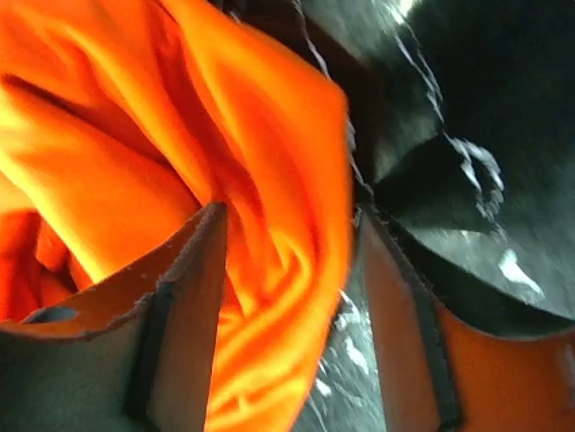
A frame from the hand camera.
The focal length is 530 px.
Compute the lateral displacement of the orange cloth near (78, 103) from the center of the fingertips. 52 mm left
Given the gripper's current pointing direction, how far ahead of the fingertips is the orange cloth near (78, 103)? around 11 mm
